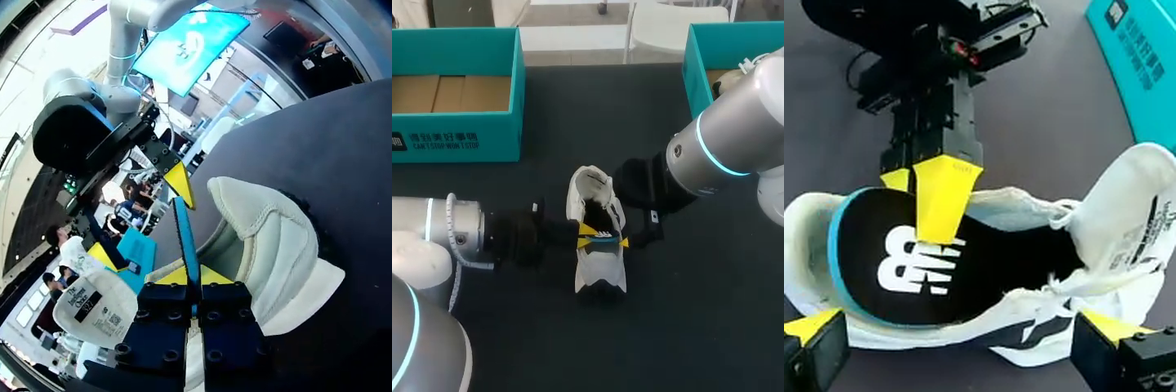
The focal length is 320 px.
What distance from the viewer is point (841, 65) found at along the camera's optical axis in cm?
30.5

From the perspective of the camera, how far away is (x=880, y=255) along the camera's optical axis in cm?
12.4

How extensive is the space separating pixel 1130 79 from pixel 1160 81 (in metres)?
0.066

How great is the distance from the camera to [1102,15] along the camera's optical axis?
0.465 m

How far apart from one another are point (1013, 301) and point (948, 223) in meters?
0.045

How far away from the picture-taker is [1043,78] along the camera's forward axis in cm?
38.1

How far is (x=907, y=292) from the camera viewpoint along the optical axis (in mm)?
130

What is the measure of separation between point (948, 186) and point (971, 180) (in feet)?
0.038

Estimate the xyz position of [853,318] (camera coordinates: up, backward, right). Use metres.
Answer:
(-0.056, -0.129, -0.057)

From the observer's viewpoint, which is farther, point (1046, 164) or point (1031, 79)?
point (1031, 79)

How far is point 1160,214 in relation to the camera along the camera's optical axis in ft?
0.403

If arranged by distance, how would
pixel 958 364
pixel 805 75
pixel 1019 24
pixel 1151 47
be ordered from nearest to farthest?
pixel 1019 24 → pixel 958 364 → pixel 805 75 → pixel 1151 47

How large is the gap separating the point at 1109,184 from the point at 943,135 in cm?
8.5

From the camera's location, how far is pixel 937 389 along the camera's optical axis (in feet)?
0.641

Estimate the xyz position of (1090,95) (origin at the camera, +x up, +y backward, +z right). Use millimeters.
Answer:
(137, -395, 150)

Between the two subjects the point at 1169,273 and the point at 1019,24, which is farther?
the point at 1169,273

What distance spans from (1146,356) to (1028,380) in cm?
18.5

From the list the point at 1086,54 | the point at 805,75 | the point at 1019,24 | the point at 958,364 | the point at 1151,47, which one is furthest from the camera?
the point at 1086,54

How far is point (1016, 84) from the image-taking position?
14.15 inches

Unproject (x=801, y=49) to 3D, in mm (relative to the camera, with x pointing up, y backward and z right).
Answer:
(176, -302, -210)

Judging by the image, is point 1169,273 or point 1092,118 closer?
point 1169,273

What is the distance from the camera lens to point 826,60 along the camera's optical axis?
30.3cm

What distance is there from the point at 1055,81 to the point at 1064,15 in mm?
220
